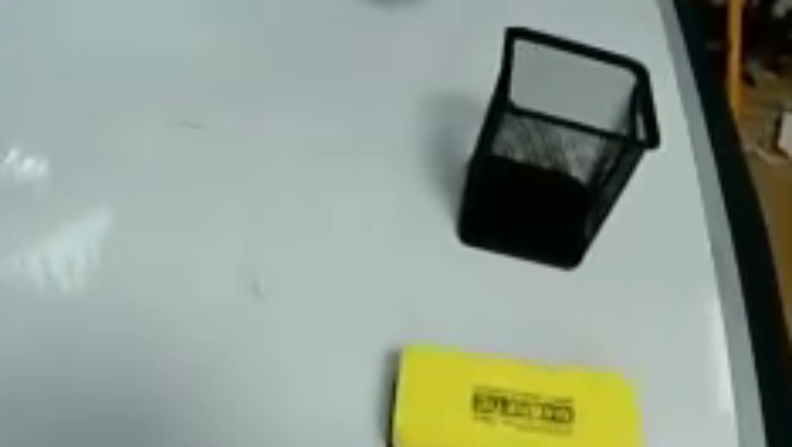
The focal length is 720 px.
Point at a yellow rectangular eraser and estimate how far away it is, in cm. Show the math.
Pixel: (472, 414)
Edge pixels: (395, 403), (637, 438)
Size in pixels = sqrt((637 - 395)^2 + (438 - 403)^2) = 245 px
Physical size ≈ 10.7 cm
Distance = focal length * physical size / size in pixels = 720 * 10.7 / 245 = 31.4 cm
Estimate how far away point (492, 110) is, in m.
0.331
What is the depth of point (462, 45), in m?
0.503
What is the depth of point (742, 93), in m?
2.151
